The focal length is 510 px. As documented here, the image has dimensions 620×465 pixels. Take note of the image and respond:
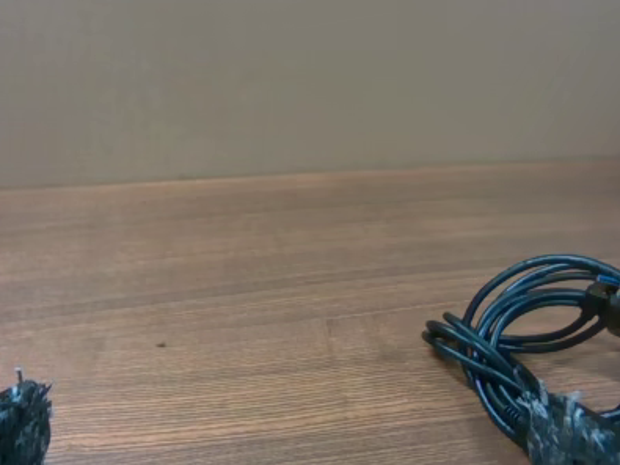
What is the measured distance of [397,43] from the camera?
1.897ft

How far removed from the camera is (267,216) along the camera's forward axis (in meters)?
0.53

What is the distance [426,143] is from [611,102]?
24.6cm

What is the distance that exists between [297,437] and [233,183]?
14.60 inches

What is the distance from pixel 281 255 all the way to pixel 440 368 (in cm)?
18.2

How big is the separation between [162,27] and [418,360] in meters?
0.42

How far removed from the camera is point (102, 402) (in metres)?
0.32

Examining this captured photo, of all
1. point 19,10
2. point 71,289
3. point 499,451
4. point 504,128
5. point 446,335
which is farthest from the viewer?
point 504,128

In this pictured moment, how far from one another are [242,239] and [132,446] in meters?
0.24

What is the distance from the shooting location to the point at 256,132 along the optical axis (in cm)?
60.7

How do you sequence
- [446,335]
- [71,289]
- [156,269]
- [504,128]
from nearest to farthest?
[446,335] < [71,289] < [156,269] < [504,128]

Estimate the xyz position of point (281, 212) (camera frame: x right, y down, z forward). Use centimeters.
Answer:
(-3.0, -2.1, 54.1)

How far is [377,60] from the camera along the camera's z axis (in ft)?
1.92

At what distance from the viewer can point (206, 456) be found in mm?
284

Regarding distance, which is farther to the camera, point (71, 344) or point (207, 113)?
point (207, 113)

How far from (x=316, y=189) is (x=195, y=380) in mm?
309

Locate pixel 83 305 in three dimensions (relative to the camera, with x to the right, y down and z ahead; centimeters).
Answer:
(-18.0, 5.8, 40.1)

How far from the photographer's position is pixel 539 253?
1.557ft

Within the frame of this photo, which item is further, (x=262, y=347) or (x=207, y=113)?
(x=207, y=113)

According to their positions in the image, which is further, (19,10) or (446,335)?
(19,10)

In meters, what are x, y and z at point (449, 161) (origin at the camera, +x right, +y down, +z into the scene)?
(0.180, -0.092, 0.663)

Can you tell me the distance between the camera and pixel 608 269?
0.31 meters

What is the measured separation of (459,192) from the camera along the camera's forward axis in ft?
1.92
